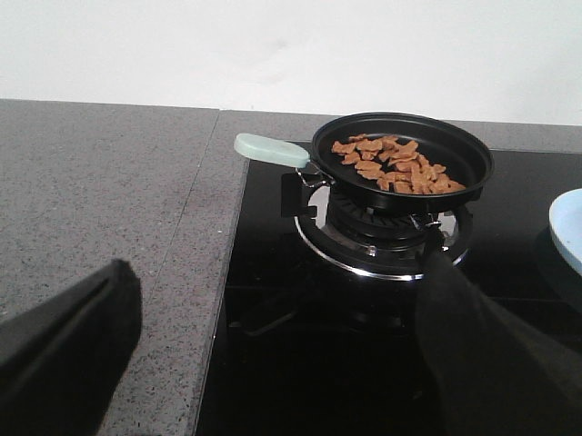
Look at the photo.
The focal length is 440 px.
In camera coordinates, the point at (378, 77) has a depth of 65 centimetres.
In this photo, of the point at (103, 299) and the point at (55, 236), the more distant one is the point at (55, 236).
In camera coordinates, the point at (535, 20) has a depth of 60 centimetres.
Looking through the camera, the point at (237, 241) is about 43 centimetres away.
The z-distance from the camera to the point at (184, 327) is 35 centimetres.
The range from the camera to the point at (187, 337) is 34 centimetres.
